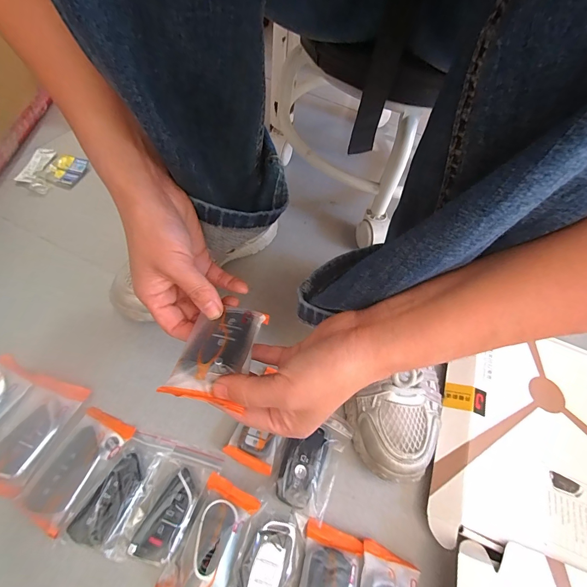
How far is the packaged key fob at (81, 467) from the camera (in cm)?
30.6
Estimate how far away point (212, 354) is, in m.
0.232
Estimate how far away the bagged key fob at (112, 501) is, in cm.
29.9
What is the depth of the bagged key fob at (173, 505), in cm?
29.6
